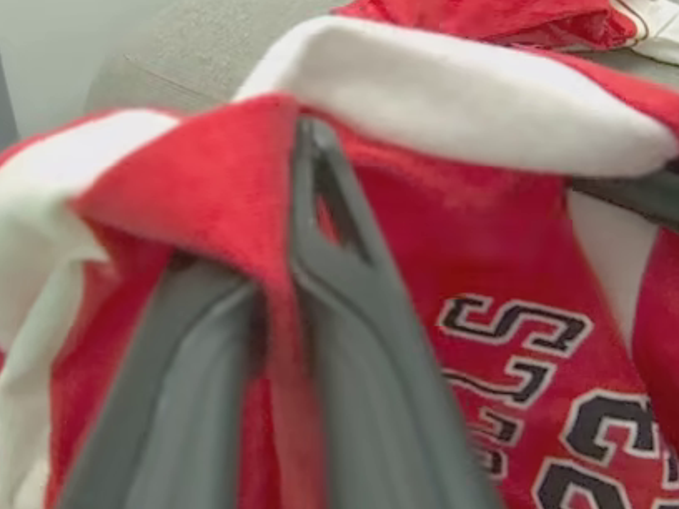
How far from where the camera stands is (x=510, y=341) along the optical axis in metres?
0.157

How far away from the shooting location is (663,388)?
164 millimetres

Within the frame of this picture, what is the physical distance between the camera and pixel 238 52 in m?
0.544

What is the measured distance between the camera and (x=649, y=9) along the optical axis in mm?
506

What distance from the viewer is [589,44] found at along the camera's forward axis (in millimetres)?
481

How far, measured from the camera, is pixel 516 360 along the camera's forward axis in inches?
6.25

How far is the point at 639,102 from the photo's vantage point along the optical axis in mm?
118

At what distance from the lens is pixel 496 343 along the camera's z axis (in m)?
0.157
